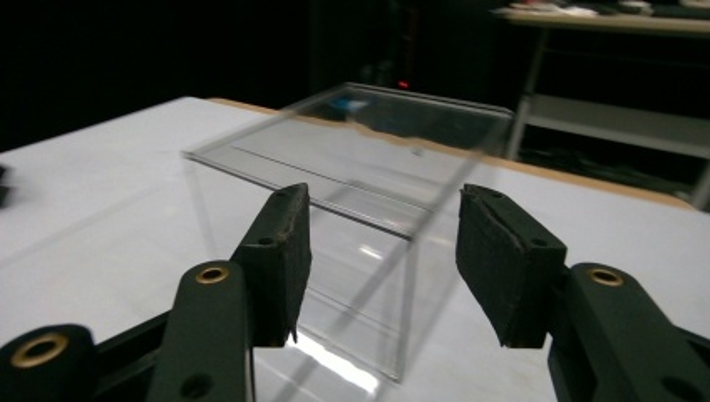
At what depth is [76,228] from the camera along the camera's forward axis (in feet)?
1.159

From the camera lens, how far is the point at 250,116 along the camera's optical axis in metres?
0.615

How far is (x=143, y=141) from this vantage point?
1.725ft

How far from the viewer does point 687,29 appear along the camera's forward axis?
3.414 ft

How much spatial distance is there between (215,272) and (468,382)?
0.690 feet

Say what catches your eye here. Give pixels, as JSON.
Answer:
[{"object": "box", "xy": [360, 208]}]

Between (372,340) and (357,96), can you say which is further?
(357,96)

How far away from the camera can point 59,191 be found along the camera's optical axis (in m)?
0.410

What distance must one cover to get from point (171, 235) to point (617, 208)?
0.457 metres

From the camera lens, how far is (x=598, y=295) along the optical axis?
2.43 inches

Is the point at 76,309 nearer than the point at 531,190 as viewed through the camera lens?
Yes

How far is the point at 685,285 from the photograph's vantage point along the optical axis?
0.293 metres

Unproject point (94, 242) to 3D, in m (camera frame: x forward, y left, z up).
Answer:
(0.337, 0.242, -0.039)

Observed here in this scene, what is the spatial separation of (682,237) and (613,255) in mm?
87

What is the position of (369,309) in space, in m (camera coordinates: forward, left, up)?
(0.273, -0.011, -0.081)

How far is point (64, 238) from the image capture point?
0.340 m

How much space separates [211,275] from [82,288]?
0.295 metres
